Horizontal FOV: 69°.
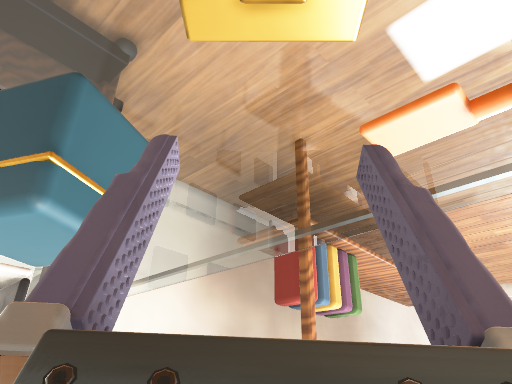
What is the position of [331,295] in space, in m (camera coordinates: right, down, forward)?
(0.290, 0.397, 1.429)

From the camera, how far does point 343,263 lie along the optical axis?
1.553 meters

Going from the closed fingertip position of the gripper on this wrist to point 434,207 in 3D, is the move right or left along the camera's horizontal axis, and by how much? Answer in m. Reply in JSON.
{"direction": "right", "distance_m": 0.051}

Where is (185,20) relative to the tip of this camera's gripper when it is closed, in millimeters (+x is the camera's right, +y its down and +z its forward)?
(-39, -66, 9)

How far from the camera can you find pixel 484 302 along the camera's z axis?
0.277 ft

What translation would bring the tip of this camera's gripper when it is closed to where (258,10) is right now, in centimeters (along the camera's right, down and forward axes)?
(-0.5, -6.8, 0.4)

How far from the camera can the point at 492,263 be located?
2928 mm

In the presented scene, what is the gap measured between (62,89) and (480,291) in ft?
0.699

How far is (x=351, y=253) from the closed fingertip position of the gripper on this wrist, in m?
1.570

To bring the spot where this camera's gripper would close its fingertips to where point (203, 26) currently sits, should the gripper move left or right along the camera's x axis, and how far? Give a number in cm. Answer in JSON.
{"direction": "left", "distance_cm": 3.1}

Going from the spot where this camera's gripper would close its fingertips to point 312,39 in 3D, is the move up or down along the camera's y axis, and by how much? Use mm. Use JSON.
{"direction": "up", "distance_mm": 60}

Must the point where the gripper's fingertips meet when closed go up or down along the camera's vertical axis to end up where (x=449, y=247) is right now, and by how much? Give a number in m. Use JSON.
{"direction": "down", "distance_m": 0.031}

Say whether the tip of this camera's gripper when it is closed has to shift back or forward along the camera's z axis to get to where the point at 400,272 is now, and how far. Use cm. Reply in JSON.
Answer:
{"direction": "back", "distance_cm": 5.1}

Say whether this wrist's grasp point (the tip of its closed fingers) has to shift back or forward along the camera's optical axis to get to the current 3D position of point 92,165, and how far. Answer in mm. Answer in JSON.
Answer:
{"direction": "forward", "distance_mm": 42}

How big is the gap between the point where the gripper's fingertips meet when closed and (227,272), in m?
1.834

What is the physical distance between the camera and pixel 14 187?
0.178 meters

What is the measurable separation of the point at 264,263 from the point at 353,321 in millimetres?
983

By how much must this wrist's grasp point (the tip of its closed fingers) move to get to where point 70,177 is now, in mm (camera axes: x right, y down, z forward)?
(-102, 8, 25)

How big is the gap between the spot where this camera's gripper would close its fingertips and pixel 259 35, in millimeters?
63

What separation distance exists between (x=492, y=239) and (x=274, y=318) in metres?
1.572
